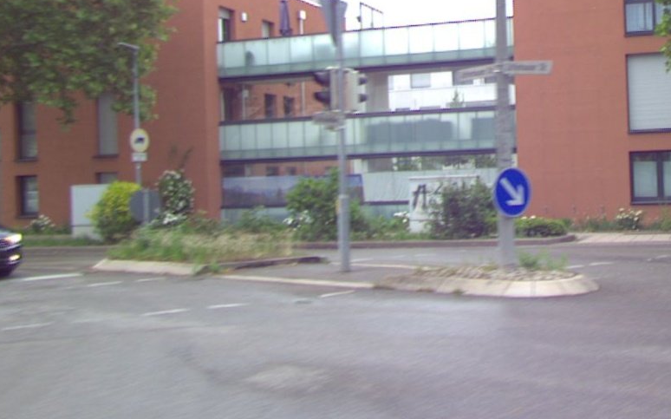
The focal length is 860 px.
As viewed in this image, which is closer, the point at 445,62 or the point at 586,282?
the point at 586,282

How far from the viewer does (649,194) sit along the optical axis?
82.1ft

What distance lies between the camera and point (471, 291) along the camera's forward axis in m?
10.1

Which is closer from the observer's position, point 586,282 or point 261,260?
point 586,282

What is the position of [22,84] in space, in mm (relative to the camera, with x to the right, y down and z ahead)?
(-9265, -3652, 27195)

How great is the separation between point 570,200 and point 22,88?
1685 cm

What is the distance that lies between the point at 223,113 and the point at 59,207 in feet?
23.4

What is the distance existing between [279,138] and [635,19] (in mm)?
12751

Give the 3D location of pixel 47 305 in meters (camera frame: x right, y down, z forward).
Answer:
(-3.45, 1.11, 11.15)

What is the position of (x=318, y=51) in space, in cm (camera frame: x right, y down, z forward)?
(-54, -525, 2980)

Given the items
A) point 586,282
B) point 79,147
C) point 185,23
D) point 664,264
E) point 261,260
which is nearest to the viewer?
point 586,282

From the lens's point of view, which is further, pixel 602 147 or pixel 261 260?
pixel 602 147

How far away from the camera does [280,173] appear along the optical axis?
3571 cm

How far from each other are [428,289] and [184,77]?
22353 mm

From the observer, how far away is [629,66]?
24991 mm

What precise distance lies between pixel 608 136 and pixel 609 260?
13.1 m

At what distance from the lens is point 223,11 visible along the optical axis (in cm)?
3237

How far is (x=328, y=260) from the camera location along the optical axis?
15.1m

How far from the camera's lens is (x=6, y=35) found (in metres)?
29.8

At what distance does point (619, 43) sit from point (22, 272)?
57.3ft

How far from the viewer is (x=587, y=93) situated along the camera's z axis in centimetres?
2534

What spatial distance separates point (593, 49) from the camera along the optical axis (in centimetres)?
2520

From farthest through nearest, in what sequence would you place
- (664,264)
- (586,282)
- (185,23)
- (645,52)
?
(185,23) > (645,52) > (664,264) > (586,282)
